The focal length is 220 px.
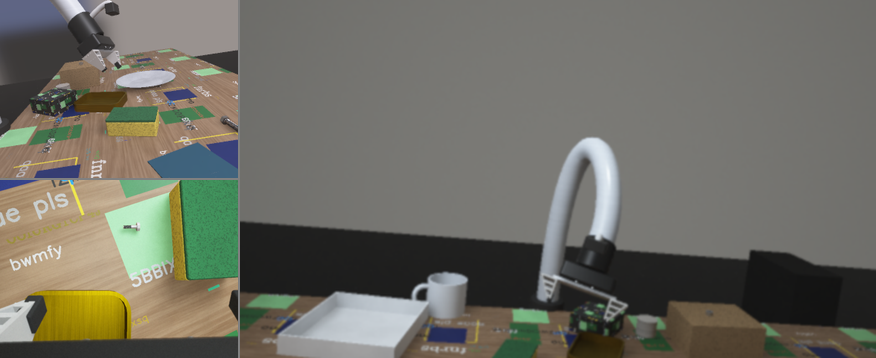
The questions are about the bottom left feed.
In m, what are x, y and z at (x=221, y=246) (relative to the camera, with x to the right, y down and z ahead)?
(0.103, -0.022, 0.217)

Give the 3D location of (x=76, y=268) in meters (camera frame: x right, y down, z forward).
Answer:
(-0.045, -0.001, 0.238)

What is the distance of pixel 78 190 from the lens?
0.798ft

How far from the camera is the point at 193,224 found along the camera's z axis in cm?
21.5

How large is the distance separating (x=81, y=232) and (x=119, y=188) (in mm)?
67

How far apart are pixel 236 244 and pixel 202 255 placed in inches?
1.59

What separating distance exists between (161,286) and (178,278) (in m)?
0.02

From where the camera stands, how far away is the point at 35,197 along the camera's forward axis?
23.8 cm

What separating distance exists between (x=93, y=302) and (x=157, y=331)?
7.8 cm

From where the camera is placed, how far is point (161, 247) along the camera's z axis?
250 millimetres

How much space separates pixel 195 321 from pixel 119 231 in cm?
13.4

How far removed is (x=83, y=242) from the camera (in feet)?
0.79

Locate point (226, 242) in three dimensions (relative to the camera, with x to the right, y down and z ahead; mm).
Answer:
(109, -27, 218)

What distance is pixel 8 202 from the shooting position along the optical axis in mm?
234

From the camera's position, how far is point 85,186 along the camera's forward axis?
0.24 metres

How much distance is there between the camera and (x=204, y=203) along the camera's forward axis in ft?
0.71

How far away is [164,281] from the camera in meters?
0.25
